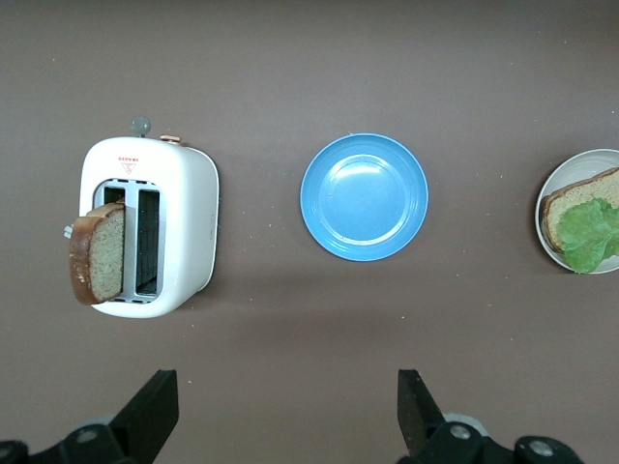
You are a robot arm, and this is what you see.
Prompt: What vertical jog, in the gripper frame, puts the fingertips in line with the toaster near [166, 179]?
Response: 10.5 cm up

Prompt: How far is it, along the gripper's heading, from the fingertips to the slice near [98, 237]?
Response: 23.3 cm

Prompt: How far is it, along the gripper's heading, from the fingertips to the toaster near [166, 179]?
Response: 28.7 cm

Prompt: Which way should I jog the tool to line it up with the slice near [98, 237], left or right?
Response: left

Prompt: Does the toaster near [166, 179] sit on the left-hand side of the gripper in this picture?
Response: yep

